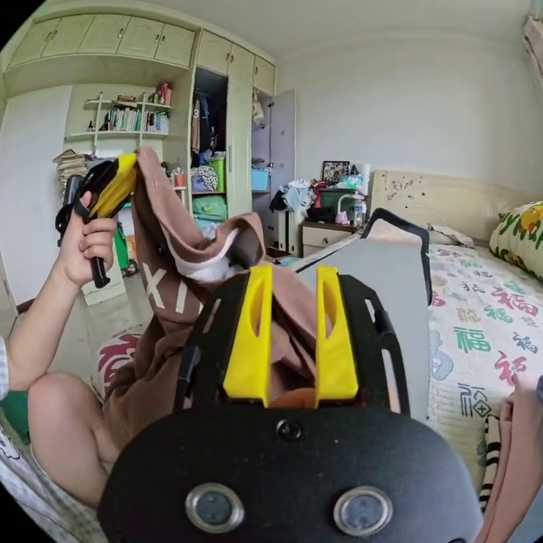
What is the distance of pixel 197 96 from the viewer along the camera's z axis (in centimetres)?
182.1

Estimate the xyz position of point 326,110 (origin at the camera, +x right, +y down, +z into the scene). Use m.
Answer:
(0.690, -2.140, 2.205)

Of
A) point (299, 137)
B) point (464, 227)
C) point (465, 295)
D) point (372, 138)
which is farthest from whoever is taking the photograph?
point (299, 137)

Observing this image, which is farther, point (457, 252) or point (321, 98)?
point (321, 98)

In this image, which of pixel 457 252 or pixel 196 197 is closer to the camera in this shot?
pixel 457 252

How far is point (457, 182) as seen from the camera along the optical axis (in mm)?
1482

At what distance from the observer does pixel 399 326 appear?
0.42 metres

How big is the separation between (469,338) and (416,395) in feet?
0.96

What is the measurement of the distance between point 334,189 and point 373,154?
733mm

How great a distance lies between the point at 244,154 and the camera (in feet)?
8.02

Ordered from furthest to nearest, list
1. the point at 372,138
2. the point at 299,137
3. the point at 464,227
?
the point at 299,137, the point at 372,138, the point at 464,227

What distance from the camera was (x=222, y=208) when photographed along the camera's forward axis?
8.103 feet

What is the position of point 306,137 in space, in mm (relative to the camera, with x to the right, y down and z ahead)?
(458, -1842, 2487)

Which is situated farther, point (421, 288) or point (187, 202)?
point (187, 202)

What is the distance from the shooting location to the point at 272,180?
2.98 m

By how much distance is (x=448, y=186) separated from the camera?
1.54 meters

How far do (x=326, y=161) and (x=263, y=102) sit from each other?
1.45 m

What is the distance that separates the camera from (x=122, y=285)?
71.97 inches

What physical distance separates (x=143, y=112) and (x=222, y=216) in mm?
1649

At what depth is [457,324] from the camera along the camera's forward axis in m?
0.41

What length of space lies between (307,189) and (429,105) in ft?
5.91

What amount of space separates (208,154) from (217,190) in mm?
452

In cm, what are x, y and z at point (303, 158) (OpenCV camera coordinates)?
(42.0, -157.0, 260.9)
